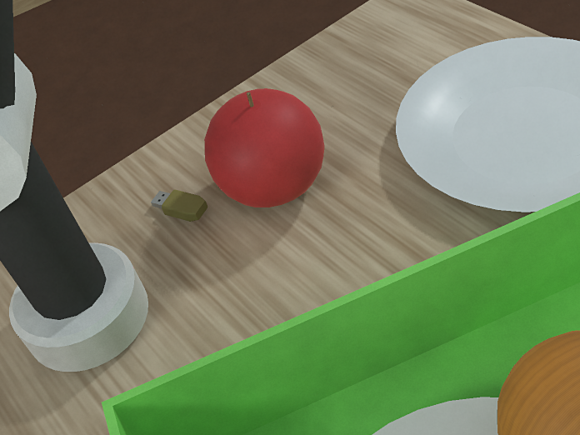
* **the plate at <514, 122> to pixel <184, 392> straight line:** 12 inches.
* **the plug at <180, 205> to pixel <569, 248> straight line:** 10 inches.
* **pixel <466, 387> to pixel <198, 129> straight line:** 12 inches.
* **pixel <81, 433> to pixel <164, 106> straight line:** 67 inches.
